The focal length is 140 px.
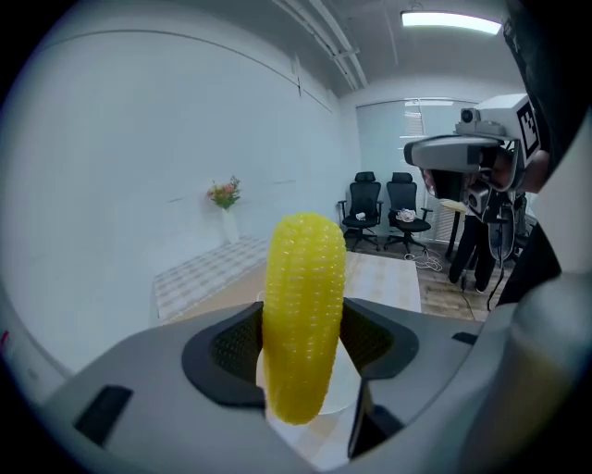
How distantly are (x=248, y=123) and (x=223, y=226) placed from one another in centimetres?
71.4

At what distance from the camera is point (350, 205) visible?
2379mm

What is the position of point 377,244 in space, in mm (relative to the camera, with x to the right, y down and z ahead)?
(1235, 129, 1943)

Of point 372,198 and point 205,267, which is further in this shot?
point 372,198

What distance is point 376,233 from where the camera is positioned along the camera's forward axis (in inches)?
93.77

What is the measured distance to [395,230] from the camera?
2164 millimetres

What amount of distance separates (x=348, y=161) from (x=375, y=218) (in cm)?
118.9

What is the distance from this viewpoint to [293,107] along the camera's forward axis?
3.546ft

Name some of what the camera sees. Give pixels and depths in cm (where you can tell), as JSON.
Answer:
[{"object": "corn cob", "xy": [303, 316], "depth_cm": 7.0}, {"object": "plate", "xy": [344, 386]}]

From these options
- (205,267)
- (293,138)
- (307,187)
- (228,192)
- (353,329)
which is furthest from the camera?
(307,187)

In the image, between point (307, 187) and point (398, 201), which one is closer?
point (307, 187)

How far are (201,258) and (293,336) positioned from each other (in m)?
0.736

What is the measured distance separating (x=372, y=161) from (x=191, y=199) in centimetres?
262.9

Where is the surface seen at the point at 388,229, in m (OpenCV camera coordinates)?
(1.654, -0.131, 2.261)

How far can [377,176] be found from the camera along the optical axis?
84.04 inches

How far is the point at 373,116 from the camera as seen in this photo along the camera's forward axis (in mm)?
1762

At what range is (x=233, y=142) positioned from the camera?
2.369ft

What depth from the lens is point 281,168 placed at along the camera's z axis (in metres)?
1.081
